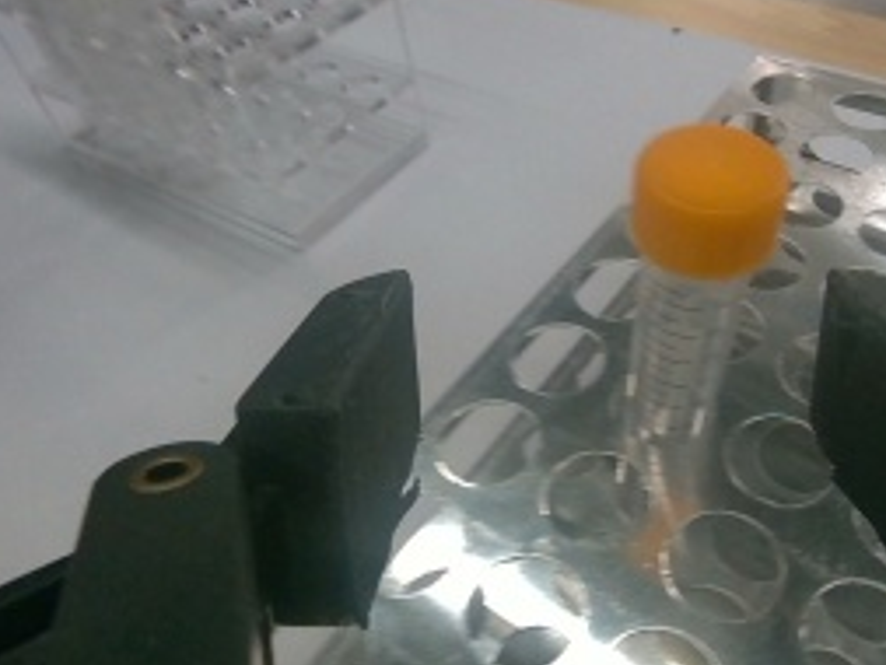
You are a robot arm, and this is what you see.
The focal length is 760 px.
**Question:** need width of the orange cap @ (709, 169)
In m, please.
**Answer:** 0.02 m

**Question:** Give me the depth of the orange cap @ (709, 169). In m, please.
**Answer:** It's about 0.10 m away.

